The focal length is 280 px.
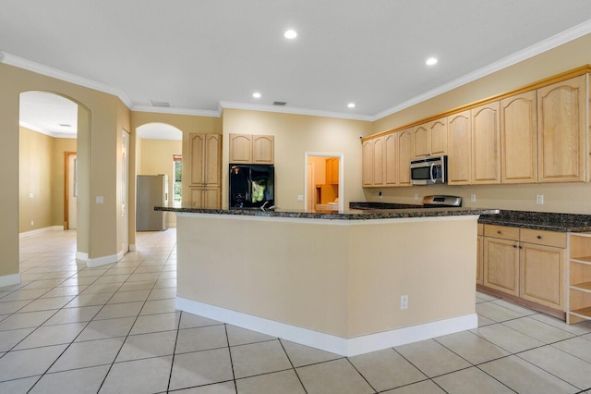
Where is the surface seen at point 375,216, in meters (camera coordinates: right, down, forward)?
(0.58, 0.14, 2.06)

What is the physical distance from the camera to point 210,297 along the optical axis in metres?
2.71

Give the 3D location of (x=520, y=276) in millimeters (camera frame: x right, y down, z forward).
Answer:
(2346, 824, 2959)

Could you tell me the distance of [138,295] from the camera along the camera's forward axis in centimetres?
329

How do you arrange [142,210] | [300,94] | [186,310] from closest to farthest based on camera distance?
1. [186,310]
2. [300,94]
3. [142,210]

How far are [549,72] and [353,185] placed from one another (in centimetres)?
354

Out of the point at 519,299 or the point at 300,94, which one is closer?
the point at 519,299

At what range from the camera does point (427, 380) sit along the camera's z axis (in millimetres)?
1818

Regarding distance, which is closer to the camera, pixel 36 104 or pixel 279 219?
pixel 279 219

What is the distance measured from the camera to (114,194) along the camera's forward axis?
187 inches

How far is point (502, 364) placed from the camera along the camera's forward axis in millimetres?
1982

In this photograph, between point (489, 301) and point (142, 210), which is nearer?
point (489, 301)

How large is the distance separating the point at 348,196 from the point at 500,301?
10.9 feet

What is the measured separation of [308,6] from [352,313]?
2.66 meters

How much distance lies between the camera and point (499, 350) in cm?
216

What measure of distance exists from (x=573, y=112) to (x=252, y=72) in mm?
3663

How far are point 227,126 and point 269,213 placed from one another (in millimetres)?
3511

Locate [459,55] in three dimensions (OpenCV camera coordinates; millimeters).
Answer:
(2004, -1733, 3467)

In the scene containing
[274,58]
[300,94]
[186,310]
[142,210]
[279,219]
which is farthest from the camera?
[142,210]

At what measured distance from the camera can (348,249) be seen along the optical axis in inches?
82.0

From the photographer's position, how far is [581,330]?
2.49m

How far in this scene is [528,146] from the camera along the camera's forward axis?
3.15m

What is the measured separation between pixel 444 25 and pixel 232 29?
2.16 meters
